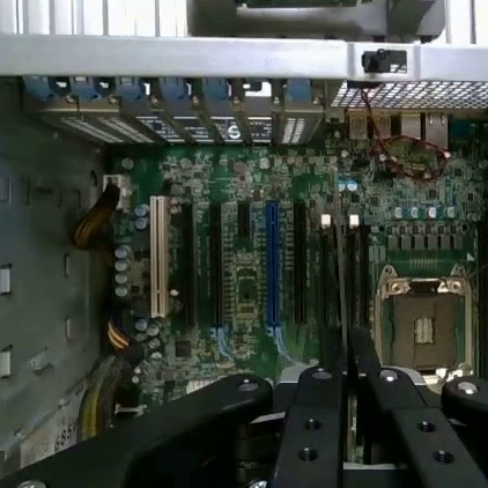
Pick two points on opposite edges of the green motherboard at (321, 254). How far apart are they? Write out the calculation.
Actual size: about 27.7 cm
Endpoints: (115, 278), (477, 237)
Size in pixels = sqrt((477 - 115)^2 + (278 - 237)^2) = 364 px
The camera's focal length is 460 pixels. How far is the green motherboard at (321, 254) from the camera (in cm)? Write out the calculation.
Depth = focal length * actual size / size in pixels = 460 * 27.7 / 364 = 35.0 cm
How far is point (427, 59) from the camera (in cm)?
20.2
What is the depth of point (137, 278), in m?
0.336
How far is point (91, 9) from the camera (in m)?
0.354
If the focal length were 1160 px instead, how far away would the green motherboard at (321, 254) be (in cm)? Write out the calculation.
Depth = focal length * actual size / size in pixels = 1160 * 27.7 / 364 = 88.3 cm
